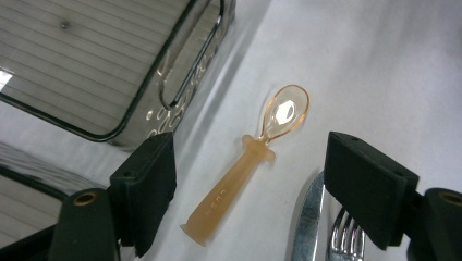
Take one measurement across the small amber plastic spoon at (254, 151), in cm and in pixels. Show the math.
True size ≈ 13.9 cm
Edges: (191, 237), (302, 89)
Size in the image = sqrt((302 - 191)^2 + (237 - 89)^2) = 185 px
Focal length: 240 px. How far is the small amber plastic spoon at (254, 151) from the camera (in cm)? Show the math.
Distance = focal length * true size / size in the image = 240 * 13.9 / 185 = 18.0 cm
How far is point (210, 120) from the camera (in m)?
0.184
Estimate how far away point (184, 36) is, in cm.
12.7
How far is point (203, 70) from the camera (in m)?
0.183
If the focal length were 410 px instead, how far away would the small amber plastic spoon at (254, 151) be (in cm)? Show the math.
Distance = focal length * true size / size in the image = 410 * 13.9 / 185 = 30.8 cm
